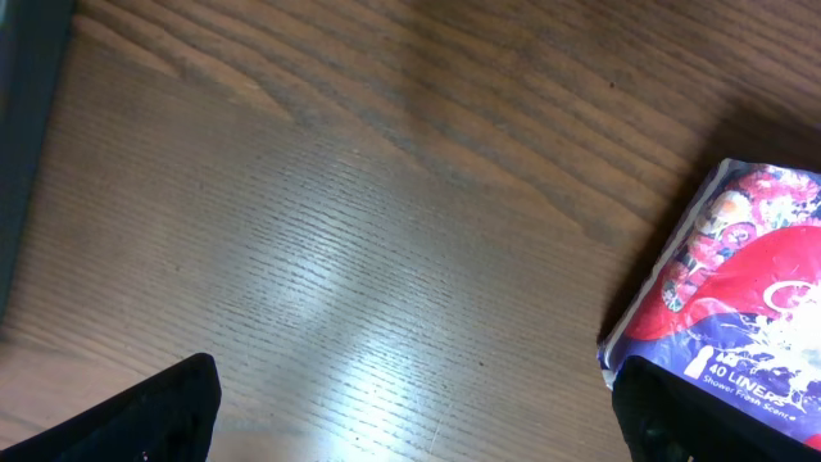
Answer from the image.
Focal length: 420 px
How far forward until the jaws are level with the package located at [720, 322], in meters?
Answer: 0.071 m
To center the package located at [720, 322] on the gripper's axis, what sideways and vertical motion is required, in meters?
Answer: 0.132 m to the right, then 0.040 m down
